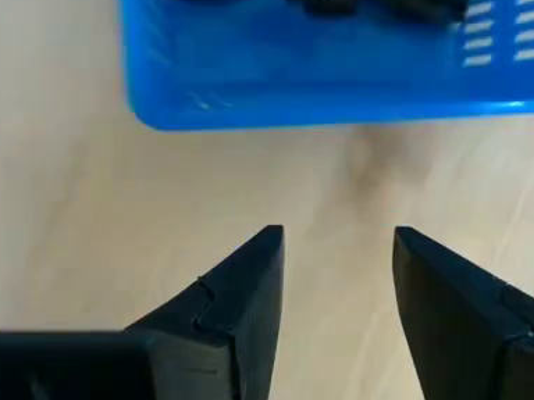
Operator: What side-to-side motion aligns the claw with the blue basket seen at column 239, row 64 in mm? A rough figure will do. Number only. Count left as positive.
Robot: 32
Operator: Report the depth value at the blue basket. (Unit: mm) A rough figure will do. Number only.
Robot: 176
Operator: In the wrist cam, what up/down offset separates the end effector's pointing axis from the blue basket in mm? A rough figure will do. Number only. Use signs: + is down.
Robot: -33
